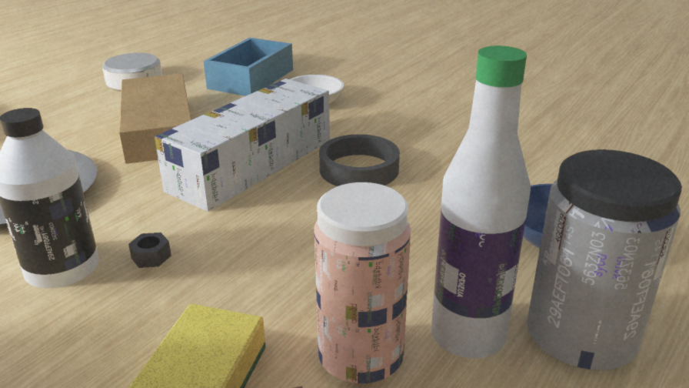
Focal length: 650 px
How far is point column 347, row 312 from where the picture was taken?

About 440 mm

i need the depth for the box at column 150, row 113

About 802 mm

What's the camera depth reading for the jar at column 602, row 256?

About 434 mm

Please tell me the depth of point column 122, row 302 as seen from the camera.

About 559 mm

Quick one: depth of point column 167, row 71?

About 1054 mm

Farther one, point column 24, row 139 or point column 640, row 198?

Point column 24, row 139

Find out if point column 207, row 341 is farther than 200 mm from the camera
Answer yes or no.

Yes

